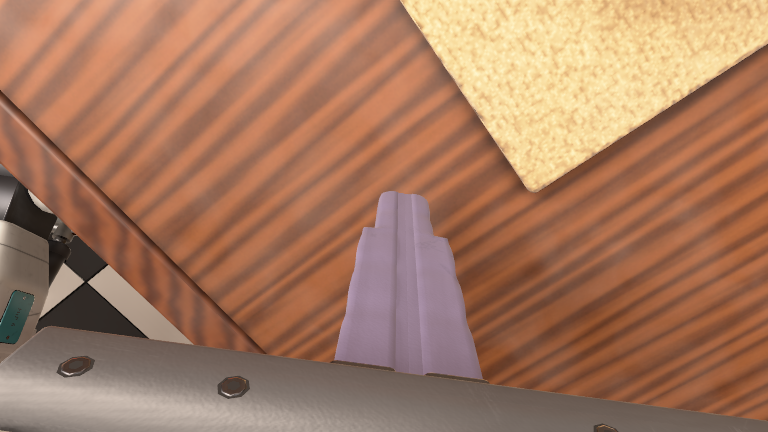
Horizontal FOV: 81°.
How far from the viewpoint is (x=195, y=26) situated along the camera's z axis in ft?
0.804

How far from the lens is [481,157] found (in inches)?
10.49

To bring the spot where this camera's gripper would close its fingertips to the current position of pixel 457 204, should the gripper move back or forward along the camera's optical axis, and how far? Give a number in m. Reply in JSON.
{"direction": "forward", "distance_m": 0.069}

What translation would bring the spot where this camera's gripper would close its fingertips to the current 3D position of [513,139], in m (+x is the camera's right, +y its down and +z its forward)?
(0.063, -0.043, 0.040)

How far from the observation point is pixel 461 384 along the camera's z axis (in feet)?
0.252

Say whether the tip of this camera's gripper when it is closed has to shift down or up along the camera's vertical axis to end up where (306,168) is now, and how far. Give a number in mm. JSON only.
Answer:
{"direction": "up", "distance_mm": 29}

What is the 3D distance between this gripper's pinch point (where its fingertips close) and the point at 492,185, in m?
0.088

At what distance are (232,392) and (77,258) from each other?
4.102ft

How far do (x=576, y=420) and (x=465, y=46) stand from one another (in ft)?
0.653

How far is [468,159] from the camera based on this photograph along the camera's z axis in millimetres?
267

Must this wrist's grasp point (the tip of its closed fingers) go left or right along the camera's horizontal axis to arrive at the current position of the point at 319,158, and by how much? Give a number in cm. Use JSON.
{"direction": "left", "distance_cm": 4.6}

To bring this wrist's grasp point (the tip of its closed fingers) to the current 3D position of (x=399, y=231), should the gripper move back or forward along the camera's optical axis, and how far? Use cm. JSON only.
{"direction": "back", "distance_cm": 4.6}

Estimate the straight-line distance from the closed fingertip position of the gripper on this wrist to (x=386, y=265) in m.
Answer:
0.074

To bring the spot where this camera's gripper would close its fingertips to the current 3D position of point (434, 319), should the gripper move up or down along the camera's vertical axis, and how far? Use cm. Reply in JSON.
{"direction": "down", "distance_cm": 2.5}

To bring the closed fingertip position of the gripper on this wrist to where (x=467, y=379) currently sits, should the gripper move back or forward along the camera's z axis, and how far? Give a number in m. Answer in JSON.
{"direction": "back", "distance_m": 0.116}

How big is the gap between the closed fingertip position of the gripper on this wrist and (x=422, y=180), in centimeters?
7.0

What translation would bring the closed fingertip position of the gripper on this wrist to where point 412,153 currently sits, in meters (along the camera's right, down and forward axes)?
(0.009, -0.037, 0.059)

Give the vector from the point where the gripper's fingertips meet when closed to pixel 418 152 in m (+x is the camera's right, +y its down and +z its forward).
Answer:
(0.013, -0.038, 0.058)

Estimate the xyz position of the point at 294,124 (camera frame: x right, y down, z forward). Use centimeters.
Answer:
(-5.2, -5.3, 26.3)

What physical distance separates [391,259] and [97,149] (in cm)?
22.5
